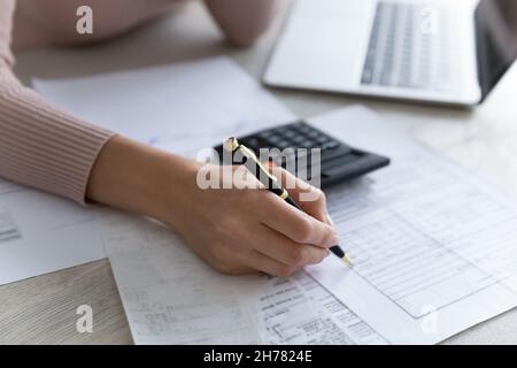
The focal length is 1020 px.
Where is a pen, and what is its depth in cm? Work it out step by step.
Location: (274, 185)
Opposite edges: (229, 138), (352, 265)
Apparent size = √((352 − 229)² + (265 − 138)²) = 177 px
Real size ≈ 14.0 cm
Depth = focal length × real size ÷ apparent size = 1020 × 14.0 ÷ 177 = 80.7 cm
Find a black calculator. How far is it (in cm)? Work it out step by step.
Location: (309, 139)
Opposite edges: (217, 146), (387, 165)
Apparent size = √((387 − 217)² + (165 − 146)²) = 171 px
Real size ≈ 15.7 cm
Depth = focal length × real size ÷ apparent size = 1020 × 15.7 ÷ 171 = 93.6 cm
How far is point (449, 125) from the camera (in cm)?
102.8
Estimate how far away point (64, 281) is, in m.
0.818
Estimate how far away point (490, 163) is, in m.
0.965
